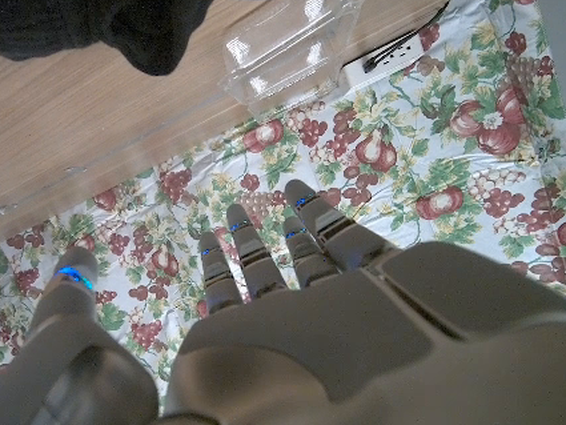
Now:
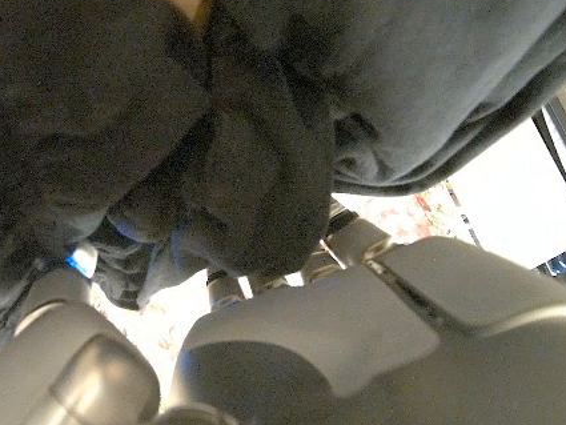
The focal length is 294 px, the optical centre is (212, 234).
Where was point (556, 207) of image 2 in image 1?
out of view
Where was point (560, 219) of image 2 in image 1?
out of view
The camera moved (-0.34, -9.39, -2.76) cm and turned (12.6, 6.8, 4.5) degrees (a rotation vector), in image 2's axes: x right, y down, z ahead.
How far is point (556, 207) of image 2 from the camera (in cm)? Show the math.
In image 1: out of view, so can't triangulate
Estimated depth: about 164.2 cm
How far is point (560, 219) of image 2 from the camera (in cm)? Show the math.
In image 1: out of view, so can't triangulate
Estimated depth: about 164.4 cm
